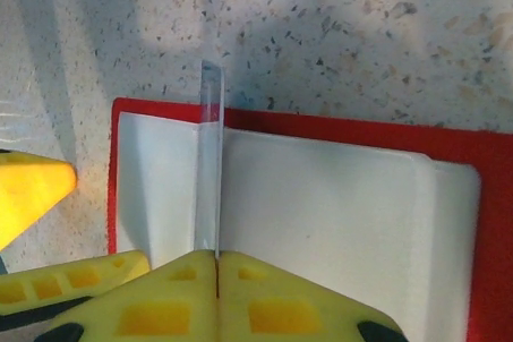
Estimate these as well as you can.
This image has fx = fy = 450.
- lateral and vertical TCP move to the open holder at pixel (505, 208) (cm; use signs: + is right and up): +5.0, +2.2
